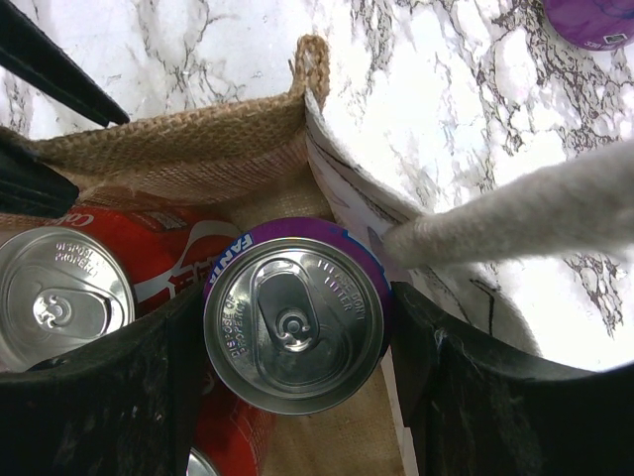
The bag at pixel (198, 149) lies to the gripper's left.
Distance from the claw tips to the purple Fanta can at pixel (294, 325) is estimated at 0.03 metres.
